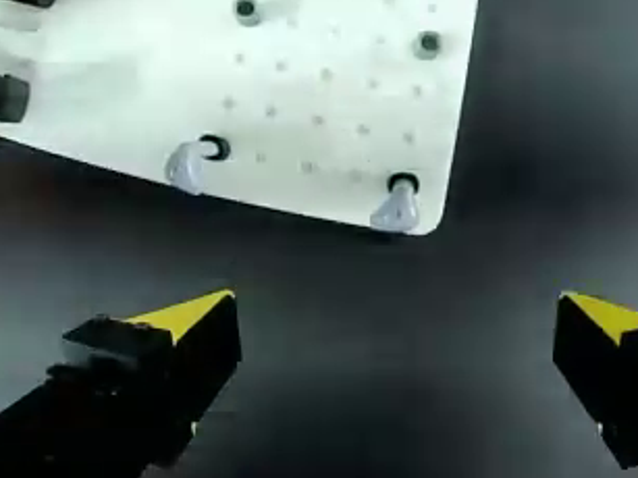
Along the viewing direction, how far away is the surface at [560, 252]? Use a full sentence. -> The depth of the surface at [560, 252] is 189 millimetres.
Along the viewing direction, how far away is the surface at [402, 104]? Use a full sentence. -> The depth of the surface at [402, 104] is 177 millimetres.
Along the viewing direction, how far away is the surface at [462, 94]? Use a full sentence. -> The depth of the surface at [462, 94] is 175 millimetres.
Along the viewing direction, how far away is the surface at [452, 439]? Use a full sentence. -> The depth of the surface at [452, 439] is 205 millimetres.
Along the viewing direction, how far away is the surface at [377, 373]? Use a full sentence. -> The depth of the surface at [377, 373] is 201 millimetres.
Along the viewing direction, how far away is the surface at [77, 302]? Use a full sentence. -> The depth of the surface at [77, 302] is 203 millimetres.
